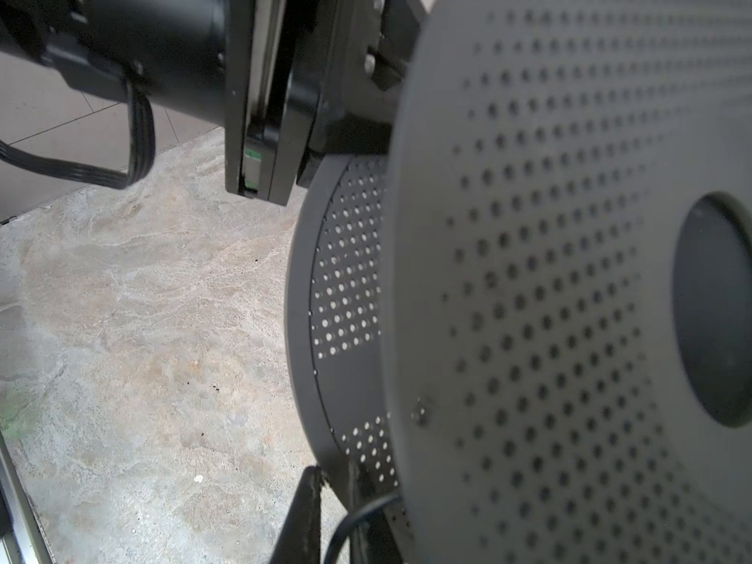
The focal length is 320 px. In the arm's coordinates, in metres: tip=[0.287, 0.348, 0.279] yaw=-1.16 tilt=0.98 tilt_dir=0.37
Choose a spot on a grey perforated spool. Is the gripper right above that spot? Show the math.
Grey perforated spool: at (334, 261)
Going straight down, the gripper lands at: (329, 486)
Gap right in the picture ≈ 0.000 m
Gap up in the picture ≈ 0.064 m
Picture right, in the arm's axes = (cos(yaw), sin(yaw)) = (cos(-1.16), sin(-1.16)) = (0.399, -0.917)
Picture up, in the arm's axes = (-sin(yaw), cos(yaw)) = (0.917, 0.399)
Move = gap right · picture right + gap up · picture up = 0.000 · (0.399, -0.917) + 0.064 · (0.917, 0.399) = (0.059, 0.026) m
Target = tip + move = (0.287, 0.348) + (0.059, 0.026) = (0.346, 0.374) m
Length of the move = √(0.059² + 0.026²) = 0.064 m
Lined up (within 0.02 m)? 0.064 ≥ 0.02, so no
